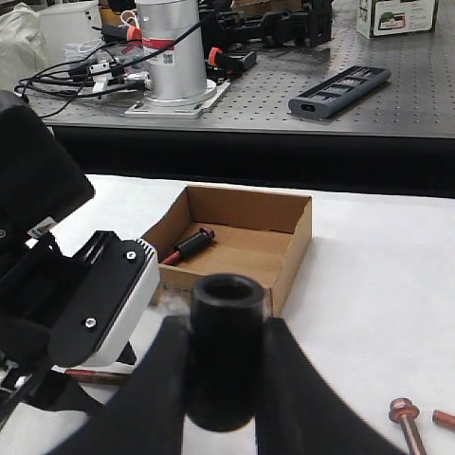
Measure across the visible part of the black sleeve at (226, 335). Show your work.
Physical size: about 3.6 cm
Edge pixels: (220, 432), (230, 273)
Apparent size = sqrt((230 - 220)^2 + (432 - 273)^2) = 159 px
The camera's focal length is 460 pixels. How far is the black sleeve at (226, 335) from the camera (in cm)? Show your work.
Depth = focal length * physical size / apparent size = 460 * 3.6 / 159 = 10.4 cm
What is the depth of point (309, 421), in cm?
6.8
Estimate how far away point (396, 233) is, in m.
0.501
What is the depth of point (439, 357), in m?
0.361
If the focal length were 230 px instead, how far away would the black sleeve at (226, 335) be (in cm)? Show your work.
Depth = focal length * physical size / apparent size = 230 * 3.6 / 159 = 5.2 cm
